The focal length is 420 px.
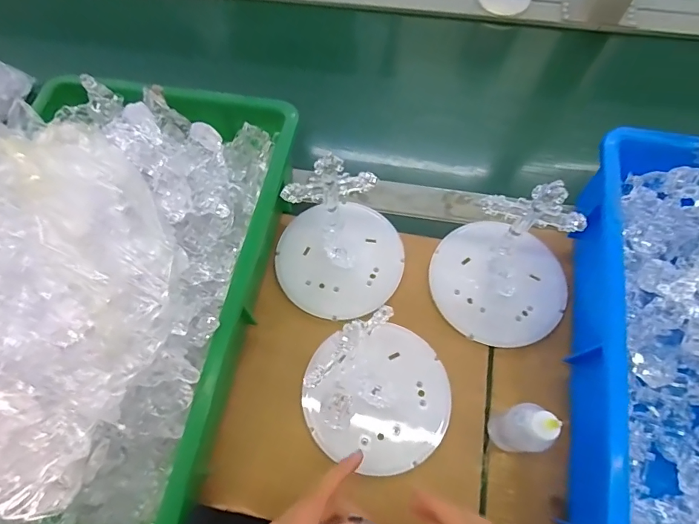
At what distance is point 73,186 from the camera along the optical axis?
280 mm

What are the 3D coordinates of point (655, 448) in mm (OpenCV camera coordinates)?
(256, 156, 366)

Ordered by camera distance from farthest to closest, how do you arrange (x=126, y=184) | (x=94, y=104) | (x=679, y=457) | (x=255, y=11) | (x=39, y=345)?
(x=255, y=11) > (x=94, y=104) > (x=679, y=457) > (x=126, y=184) > (x=39, y=345)

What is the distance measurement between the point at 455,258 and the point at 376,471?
215 mm

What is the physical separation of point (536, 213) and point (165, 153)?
1.103ft

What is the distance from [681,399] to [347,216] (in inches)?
13.31

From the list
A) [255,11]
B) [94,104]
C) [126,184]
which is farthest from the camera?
[255,11]

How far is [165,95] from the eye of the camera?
42.4 cm

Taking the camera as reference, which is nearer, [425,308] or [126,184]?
[126,184]

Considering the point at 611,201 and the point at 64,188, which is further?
the point at 611,201

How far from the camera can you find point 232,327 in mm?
329

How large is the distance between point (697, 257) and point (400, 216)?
10.66 inches

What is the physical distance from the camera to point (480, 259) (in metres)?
0.435

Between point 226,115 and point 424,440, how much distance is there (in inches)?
14.39

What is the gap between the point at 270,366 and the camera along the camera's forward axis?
40.0cm

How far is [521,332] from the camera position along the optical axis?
0.409 metres

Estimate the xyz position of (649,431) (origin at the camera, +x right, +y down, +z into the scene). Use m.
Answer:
(0.249, 0.141, 0.364)

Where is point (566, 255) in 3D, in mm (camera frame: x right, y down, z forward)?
(224, -7, 448)

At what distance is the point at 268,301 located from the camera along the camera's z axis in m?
0.426

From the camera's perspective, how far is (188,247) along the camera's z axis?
0.390m

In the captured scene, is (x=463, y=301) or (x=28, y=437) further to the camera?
(x=463, y=301)

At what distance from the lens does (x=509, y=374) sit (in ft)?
1.304

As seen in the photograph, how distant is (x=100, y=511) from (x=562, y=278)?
1.485ft
